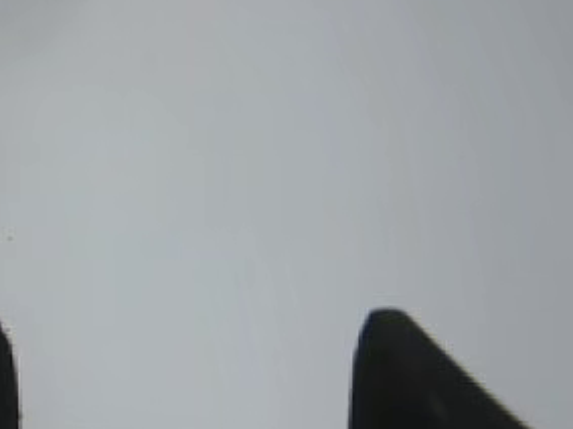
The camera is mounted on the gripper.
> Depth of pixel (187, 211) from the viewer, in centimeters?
About 39.9 centimeters.
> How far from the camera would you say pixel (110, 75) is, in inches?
About 17.2 inches.
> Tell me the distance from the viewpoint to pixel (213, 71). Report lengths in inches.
About 17.3 inches.
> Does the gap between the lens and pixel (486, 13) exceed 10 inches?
Yes.
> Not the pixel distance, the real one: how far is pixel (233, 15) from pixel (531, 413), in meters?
About 0.220 meters.
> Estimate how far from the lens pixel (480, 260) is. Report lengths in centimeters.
About 39.4 centimeters.
